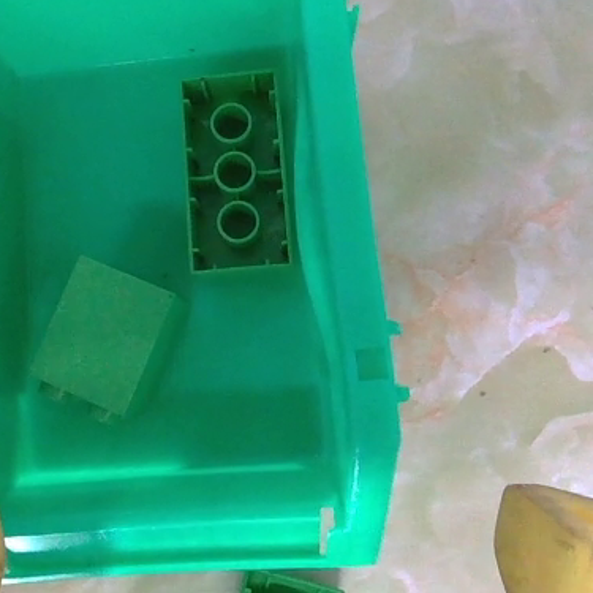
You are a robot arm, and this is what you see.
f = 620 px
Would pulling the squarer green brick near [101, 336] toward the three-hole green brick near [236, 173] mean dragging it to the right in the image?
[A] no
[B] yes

[B]

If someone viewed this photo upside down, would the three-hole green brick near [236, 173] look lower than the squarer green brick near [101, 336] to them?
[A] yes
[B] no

[A]

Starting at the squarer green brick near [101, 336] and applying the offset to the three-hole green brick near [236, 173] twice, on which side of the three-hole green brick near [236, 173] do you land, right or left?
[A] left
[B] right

[B]

